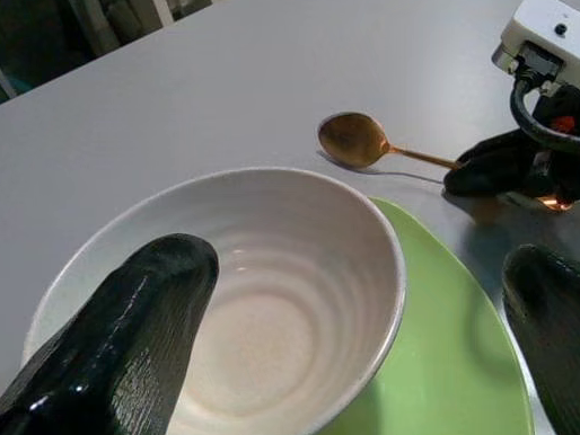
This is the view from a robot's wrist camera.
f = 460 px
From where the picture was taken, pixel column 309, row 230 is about 23.8 centimeters away.
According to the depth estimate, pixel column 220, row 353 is 22.3 centimeters from the camera.
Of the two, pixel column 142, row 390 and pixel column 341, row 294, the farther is pixel column 341, row 294.
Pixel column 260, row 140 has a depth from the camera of 39.0 centimeters.
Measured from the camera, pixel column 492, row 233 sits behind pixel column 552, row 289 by 18.4 centimeters.
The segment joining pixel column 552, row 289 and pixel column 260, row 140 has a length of 32.7 centimeters.
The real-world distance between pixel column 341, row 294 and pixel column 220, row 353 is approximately 6.5 centimeters.
